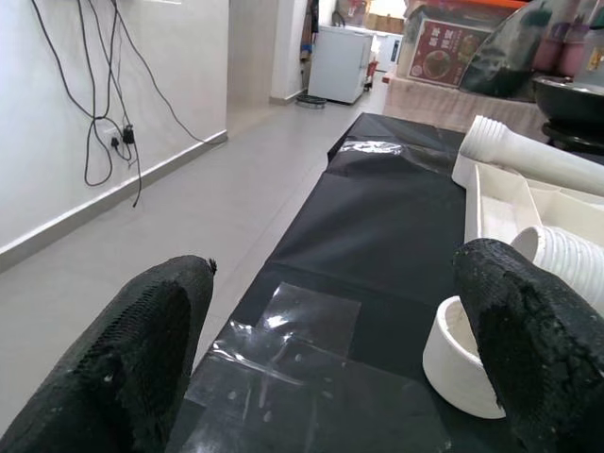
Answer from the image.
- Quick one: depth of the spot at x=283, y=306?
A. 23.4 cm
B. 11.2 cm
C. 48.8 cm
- A.
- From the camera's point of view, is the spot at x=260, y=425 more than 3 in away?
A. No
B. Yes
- B.
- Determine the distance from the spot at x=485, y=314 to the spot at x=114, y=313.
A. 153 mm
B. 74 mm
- B.
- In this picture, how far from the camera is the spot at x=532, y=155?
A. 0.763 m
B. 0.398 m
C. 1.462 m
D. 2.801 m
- B.
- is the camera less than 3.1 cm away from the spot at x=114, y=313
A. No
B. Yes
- A.
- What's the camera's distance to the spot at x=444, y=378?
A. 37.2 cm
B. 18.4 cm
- B.
